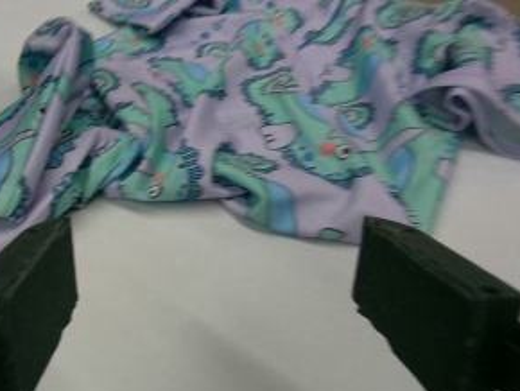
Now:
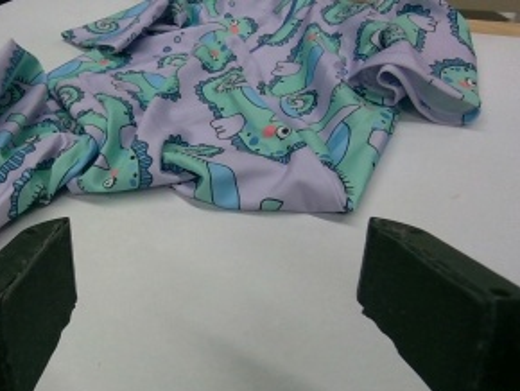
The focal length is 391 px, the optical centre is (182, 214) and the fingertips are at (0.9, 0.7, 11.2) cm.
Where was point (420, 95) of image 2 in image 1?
[488, 124]
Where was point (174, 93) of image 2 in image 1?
[220, 91]
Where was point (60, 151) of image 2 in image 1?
[98, 150]
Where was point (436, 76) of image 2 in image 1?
[506, 103]
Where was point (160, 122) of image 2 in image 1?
[207, 125]
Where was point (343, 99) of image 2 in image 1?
[406, 120]
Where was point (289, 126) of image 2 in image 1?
[352, 146]
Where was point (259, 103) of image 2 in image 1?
[314, 113]
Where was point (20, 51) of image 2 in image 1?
[66, 25]
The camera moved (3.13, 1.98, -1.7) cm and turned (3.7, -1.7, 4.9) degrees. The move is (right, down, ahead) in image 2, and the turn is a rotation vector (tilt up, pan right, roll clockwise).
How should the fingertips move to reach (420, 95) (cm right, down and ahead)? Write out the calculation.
Same point in image 1: (488, 124)
Lens distortion: small
With the camera's turn undone = (488, 124) rotated by (-3.7, 1.7, -4.9) degrees = (494, 122)
Parallax in x = 494 - 420 = 74 px
Pixels from centre = 494 - 182 = 312 px
Depth = (focal length * move right - pixels from centre * move ahead) / parallax = (391 * 3.13 - 312 * (-1.7)) / 74 = (1223.83 - (-530.4)) / 74 = 1754.23 / 74 = 23.7 cm
Right of the camera = (x - centre x) * depth / focal length = (420 - 182) * 23.7 / 391 = 14.4 cm
Down from the camera = (y - centre y) * depth / focal length = (95 - 214) * 23.7 / 391 = -7.2 cm
From the fingertips = (right, down, depth) - fingertips = (14.4, -7.2, 23.7) - (0.9, 0.7, 11.2) = (13.5, -7.9, 12.5) cm
Between the fingers? no
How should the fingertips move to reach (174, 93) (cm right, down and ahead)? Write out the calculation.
Same point in image 1: (220, 91)
Lens distortion: small
With the camera's turn undone = (220, 91) rotated by (-3.7, 1.7, -4.9) degrees = (222, 115)
Parallax in x = 222 - 174 = 48 px
Pixels from centre = 222 - 182 = 40 px
Depth = (focal length * move right - pixels from centre * move ahead) / parallax = (391 * 3.13 - 40 * (-1.7)) / 48 = (1223.83 - (-68)) / 48 = 1291.83 / 48 = 26.9 cm
Right of the camera = (x - centre x) * depth / focal length = (174 - 182) * 26.9 / 391 = -0.6 cm
Down from the camera = (y - centre y) * depth / focal length = (93 - 214) * 26.9 / 391 = -8.3 cm
From the fingertips = (right, down, depth) - fingertips = (-0.6, -8.3, 26.9) - (0.9, 0.7, 11.2) = (-1.5, -9.0, 15.7) cm
Between the fingers? no
